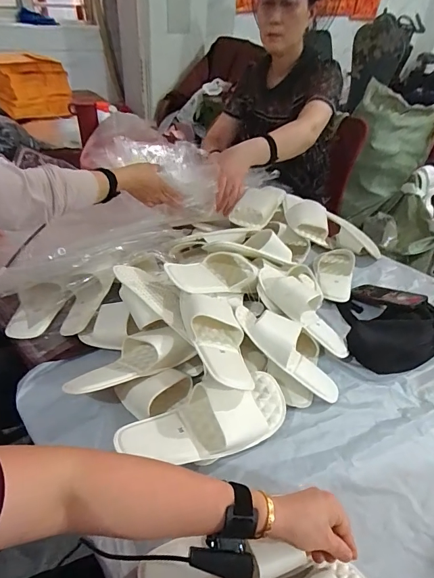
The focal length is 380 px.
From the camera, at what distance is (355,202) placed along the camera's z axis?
220.3cm

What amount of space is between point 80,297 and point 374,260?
75.9cm

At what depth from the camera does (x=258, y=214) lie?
0.993 meters

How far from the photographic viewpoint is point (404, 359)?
27.10 inches

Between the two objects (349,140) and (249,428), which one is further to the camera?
(349,140)

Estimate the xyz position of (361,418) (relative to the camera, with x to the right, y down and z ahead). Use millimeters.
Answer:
(247, 222, 625)

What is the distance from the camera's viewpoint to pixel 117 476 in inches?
13.34

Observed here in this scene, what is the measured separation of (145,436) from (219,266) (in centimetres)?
40.3

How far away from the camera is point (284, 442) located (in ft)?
1.898

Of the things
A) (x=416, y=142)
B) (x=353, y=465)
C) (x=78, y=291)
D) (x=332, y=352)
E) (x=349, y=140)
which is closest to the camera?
(x=353, y=465)

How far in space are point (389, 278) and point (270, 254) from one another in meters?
0.361

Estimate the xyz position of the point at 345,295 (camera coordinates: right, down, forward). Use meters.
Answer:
(0.297, 0.019, 0.884)

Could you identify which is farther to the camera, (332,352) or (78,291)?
(78,291)

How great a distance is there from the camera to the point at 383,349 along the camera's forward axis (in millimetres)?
708

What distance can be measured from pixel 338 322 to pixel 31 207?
0.636 m

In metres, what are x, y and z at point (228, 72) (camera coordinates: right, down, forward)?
(0.067, -1.179, 2.295)

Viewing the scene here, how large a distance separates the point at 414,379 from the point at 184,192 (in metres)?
0.630

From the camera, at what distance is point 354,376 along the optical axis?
0.696 meters

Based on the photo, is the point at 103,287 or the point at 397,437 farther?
the point at 103,287

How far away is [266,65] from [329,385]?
3.583ft

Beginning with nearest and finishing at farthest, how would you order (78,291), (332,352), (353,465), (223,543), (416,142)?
(223,543)
(353,465)
(332,352)
(78,291)
(416,142)

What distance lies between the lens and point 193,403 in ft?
1.918

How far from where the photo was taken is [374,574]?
43.2cm
